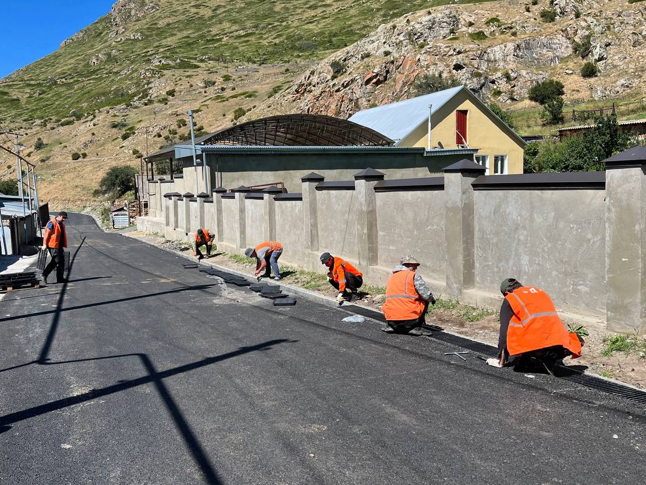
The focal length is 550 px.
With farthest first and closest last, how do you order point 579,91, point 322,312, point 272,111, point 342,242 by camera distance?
point 272,111, point 579,91, point 342,242, point 322,312

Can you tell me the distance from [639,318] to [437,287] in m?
3.99

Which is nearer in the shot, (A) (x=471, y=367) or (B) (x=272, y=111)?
(A) (x=471, y=367)

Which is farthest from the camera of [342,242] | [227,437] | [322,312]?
[342,242]

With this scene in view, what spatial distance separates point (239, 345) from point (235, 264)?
10.8 m

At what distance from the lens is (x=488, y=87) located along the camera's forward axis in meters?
59.2

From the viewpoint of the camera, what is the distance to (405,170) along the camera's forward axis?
104 feet

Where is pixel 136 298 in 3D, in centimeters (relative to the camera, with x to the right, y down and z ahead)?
(-444, 133, 1291)

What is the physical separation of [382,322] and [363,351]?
6.56 feet

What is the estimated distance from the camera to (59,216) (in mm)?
15155

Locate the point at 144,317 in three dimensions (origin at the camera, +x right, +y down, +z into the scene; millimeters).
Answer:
(-3451, 1446, 10524)

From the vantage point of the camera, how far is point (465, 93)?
120ft

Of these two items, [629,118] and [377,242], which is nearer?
[377,242]

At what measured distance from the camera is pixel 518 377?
6.56 meters

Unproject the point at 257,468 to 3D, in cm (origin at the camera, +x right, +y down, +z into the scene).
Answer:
(-52, 177, 433)

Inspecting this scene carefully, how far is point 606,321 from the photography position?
292 inches

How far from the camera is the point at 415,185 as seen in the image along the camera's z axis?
36.0ft

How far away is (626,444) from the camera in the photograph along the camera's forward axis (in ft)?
15.7

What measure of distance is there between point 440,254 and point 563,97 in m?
53.8

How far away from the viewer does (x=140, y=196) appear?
55.2 m

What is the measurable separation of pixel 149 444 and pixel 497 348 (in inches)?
189

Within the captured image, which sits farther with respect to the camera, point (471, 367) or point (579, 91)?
point (579, 91)

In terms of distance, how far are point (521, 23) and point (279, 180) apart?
4907 cm
